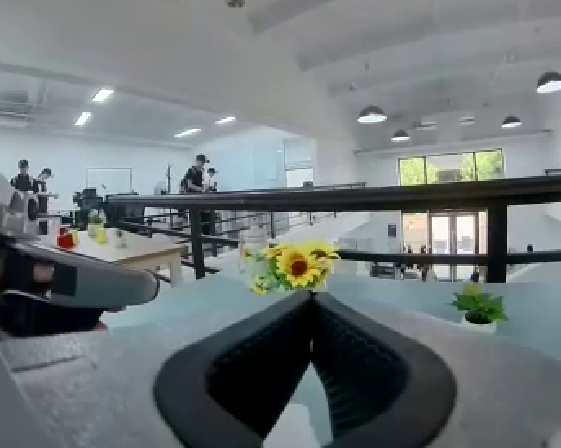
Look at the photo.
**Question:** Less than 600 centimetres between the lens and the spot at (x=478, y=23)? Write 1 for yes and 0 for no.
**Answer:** 1

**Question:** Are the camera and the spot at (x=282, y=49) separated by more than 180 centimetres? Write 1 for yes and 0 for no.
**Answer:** 1

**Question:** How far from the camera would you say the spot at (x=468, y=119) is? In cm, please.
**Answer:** 439.4 centimetres

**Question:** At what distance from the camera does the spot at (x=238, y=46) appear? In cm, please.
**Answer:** 320.6 centimetres

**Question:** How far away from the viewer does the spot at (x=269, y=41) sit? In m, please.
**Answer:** 3.670 metres

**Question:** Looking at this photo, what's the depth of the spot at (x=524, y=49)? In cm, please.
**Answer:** 248.8 centimetres

